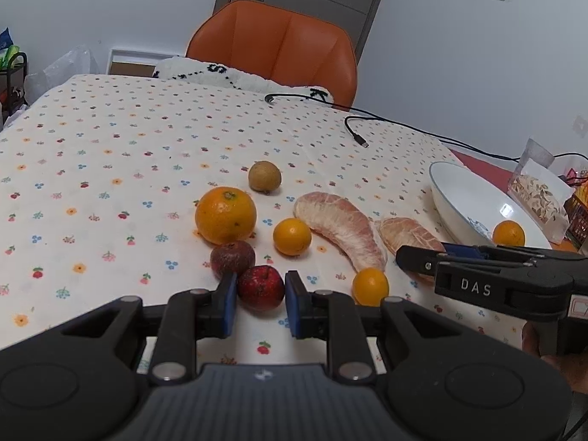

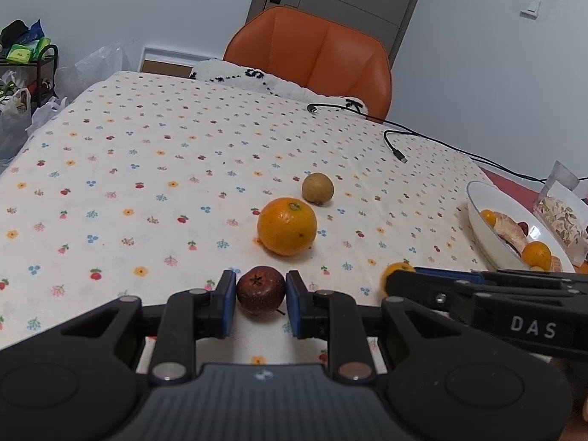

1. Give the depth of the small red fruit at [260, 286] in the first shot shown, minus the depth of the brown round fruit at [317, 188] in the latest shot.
-11.2 cm
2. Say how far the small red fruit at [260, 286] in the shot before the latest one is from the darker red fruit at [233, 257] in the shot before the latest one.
2.4 cm
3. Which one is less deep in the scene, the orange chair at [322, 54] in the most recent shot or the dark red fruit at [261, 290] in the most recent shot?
The dark red fruit
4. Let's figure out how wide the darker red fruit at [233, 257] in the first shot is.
2.5 cm
